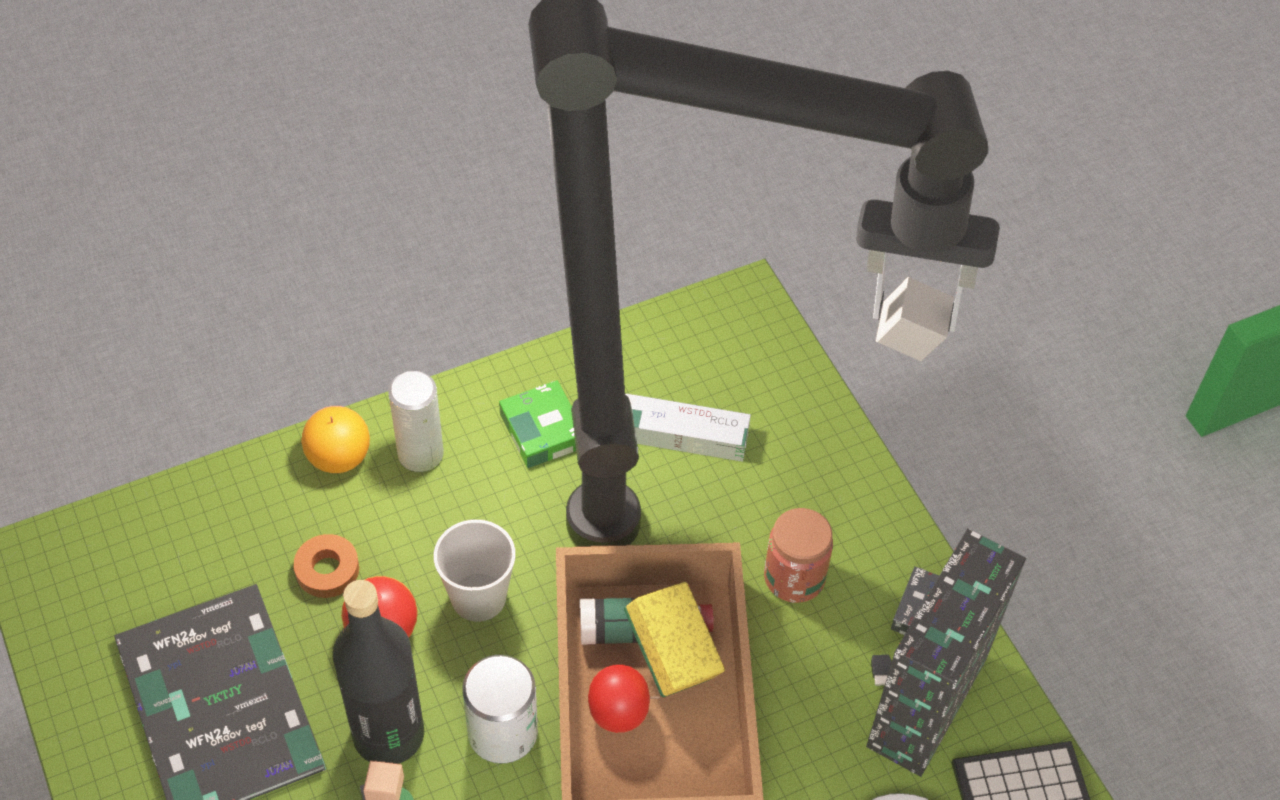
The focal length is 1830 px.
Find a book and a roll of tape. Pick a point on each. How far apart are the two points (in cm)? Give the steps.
Book: pixel (219, 701), depth ~ 193.9 cm
Roll of tape: pixel (322, 551), depth ~ 204.1 cm
Difference across the image ~ 17.6 cm
Depth difference = 204.1 - 193.9 = 10.2 cm
Total distance = sqrt(difference across the image**2 + depth difference**2) = sqrt(17.6**2 + 10.2**2) = 20.3 cm
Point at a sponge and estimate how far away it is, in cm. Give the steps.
Position in the image: (674, 639)
Edge pixels: (654, 592), (693, 685)
Size in pixels = sqrt((693 - 654)**2 + (685 - 592)**2) = 101 px
Physical size ~ 10.5 cm
Depth = focal length * physical size / size in pixels = 1830 * 10.5 / 101 = 190.2 cm
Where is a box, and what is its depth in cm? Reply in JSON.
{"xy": [913, 598], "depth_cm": 201.7}
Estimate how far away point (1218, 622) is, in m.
2.809
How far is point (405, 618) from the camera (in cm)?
194.9
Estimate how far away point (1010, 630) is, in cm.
279.2
